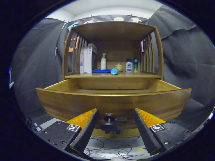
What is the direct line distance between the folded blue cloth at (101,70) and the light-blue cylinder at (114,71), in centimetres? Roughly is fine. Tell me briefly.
About 21 cm, straight-line.
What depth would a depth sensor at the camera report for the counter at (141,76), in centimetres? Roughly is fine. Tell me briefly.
Somewhere near 31 cm.
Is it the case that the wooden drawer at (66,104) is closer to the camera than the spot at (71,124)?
no
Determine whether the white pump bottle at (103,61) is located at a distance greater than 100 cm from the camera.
no
